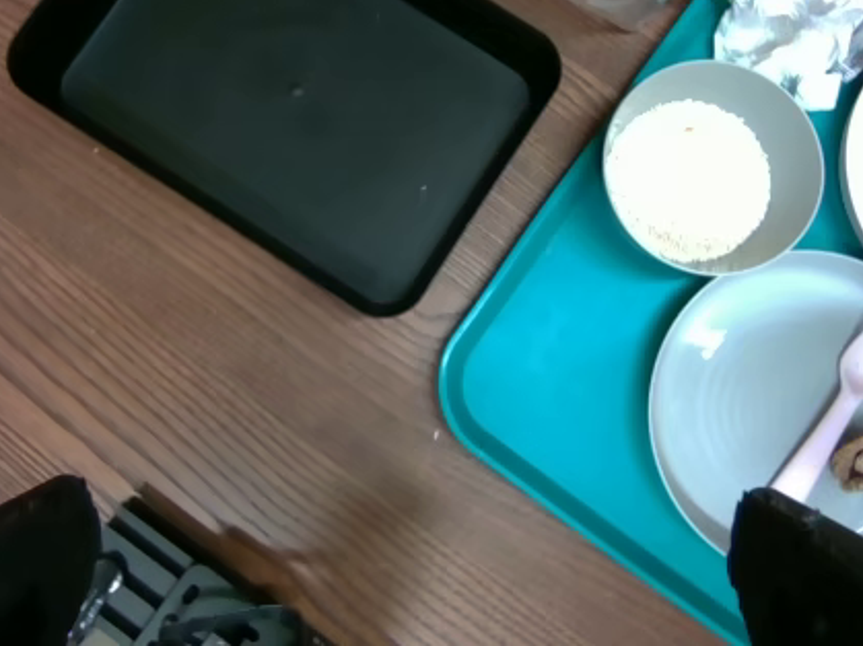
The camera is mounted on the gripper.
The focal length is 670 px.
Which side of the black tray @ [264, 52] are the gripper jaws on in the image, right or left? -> Right
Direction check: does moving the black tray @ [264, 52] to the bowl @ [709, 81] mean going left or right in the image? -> Right
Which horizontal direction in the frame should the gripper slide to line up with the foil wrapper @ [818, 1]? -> Right
